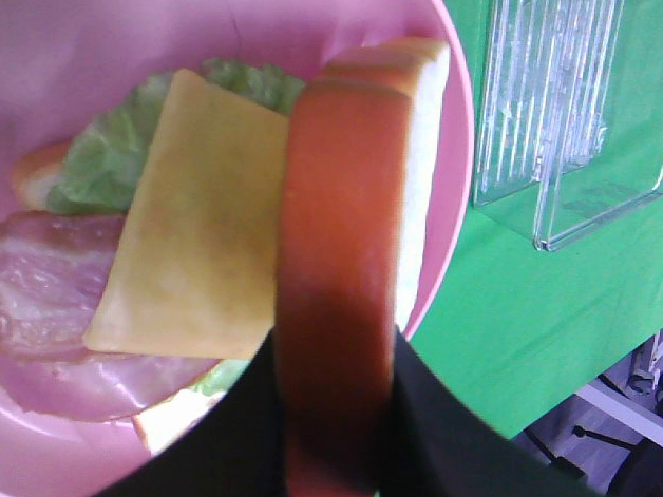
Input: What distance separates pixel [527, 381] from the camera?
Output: 415 millimeters
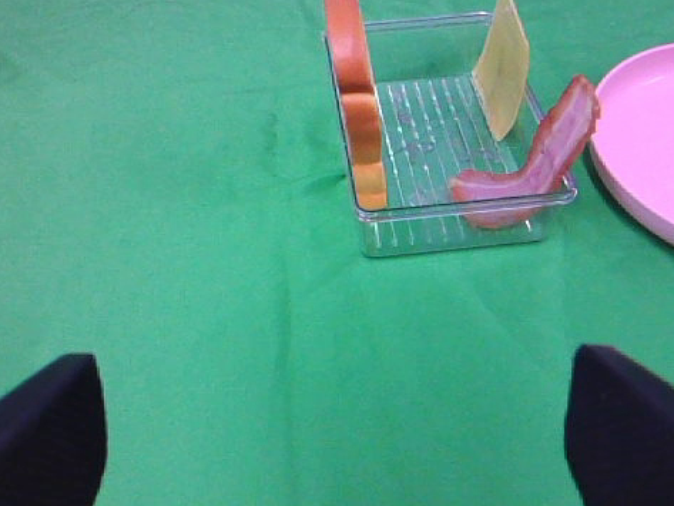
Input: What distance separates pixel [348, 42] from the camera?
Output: 392 millimeters
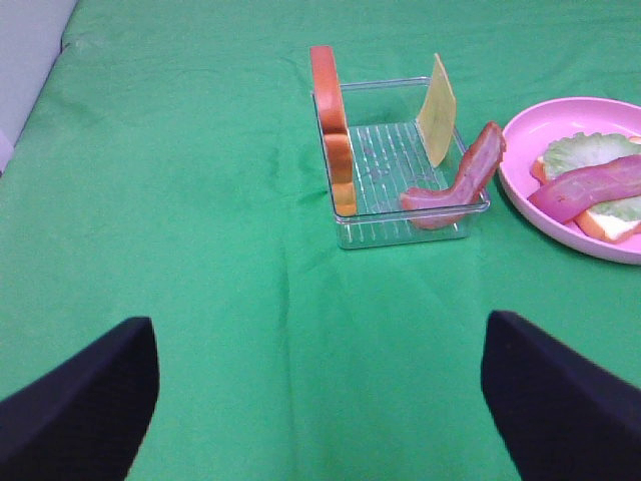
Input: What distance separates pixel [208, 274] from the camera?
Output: 430 millimeters
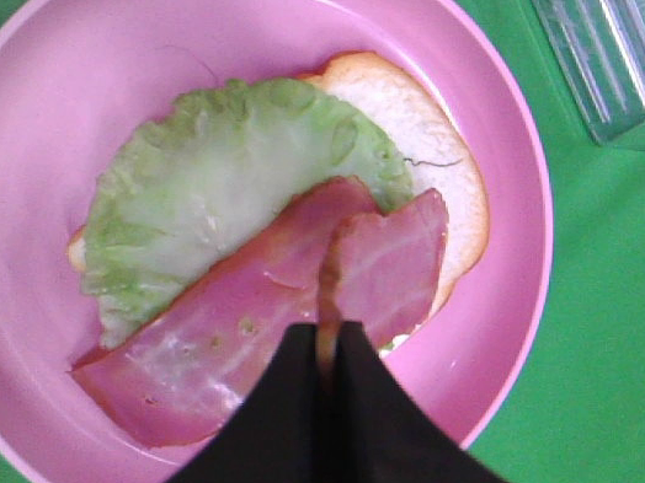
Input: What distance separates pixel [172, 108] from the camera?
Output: 197 millimeters
